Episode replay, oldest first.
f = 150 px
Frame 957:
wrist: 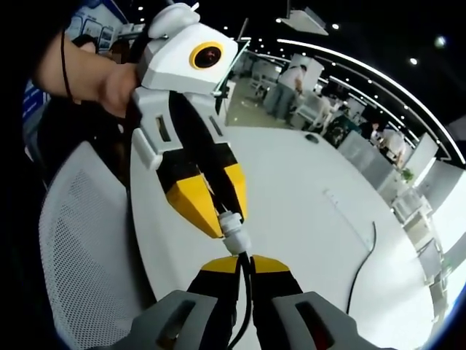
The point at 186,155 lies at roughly 10 cm from the camera.
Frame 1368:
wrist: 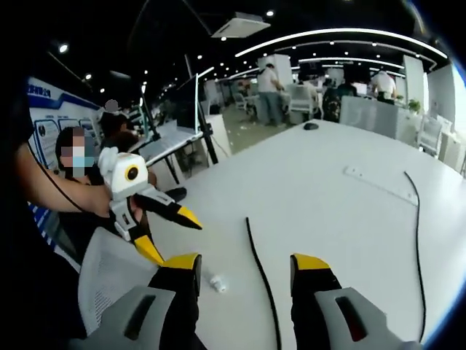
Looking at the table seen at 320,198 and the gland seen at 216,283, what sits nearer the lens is the gland.
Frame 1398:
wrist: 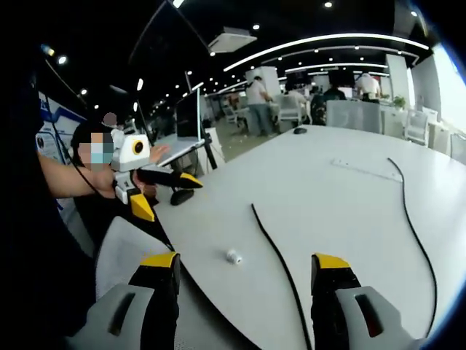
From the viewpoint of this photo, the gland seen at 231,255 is 29 cm away.
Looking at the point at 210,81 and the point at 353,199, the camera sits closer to the point at 353,199.
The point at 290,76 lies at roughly 279 cm from the camera.
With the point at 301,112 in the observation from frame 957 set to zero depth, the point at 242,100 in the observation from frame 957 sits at 95 cm.
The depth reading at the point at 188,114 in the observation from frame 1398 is 66 cm.
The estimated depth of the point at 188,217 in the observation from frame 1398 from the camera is 44 cm.
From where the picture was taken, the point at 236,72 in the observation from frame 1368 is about 424 cm away.
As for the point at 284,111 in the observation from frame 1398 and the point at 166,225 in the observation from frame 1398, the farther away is the point at 284,111 in the observation from frame 1398.
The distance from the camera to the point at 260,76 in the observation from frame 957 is 395 cm.
